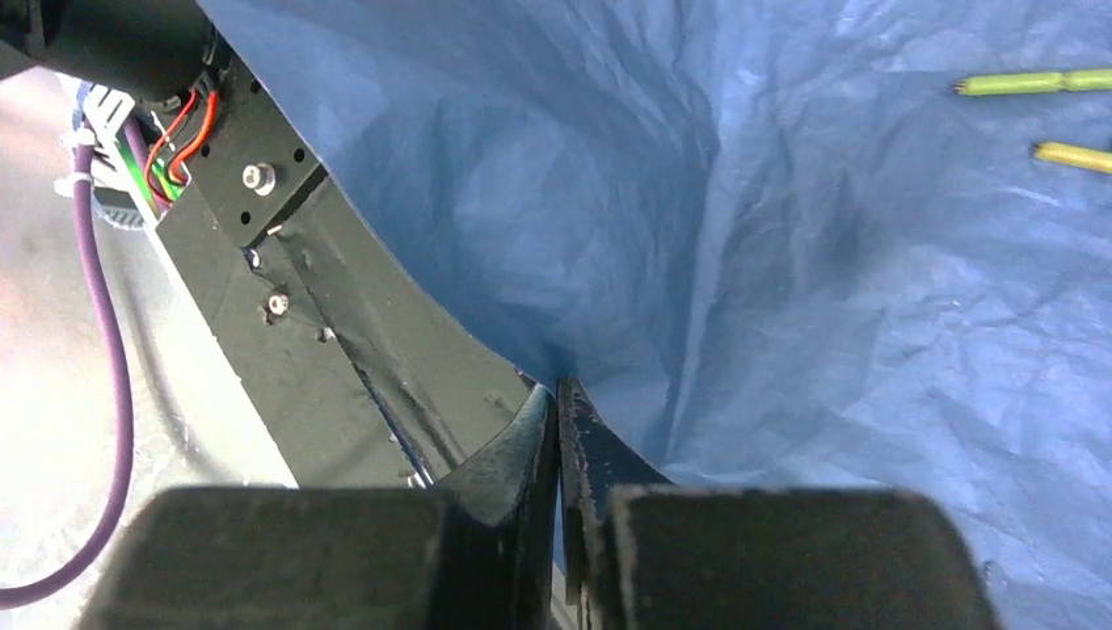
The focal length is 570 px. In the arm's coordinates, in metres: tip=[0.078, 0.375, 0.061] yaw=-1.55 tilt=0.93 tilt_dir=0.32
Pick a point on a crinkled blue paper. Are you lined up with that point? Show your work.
Crinkled blue paper: pixel (693, 189)
Going straight down, the gripper lands at: (615, 372)
Error right in the picture ≈ 0.028 m
Error up in the picture ≈ 0.060 m
Picture right, in the arm's axes = (cos(yaw), sin(yaw)) = (cos(-1.55), sin(-1.55)) = (0.021, -1.000)
Picture up, in the arm's axes = (-sin(yaw), cos(yaw)) = (1.000, 0.021)
Move = error right × picture right + error up × picture up = 0.028 × (0.021, -1.000) + 0.060 × (1.000, 0.021) = (0.061, -0.027) m
New position = tip + move = (0.078, 0.375) + (0.061, -0.027) = (0.139, 0.348) m
Length of the move = √(0.061² + (-0.027)²) = 0.067 m
Lined up (within 0.02 m)? 0.067 ≥ 0.02, so no
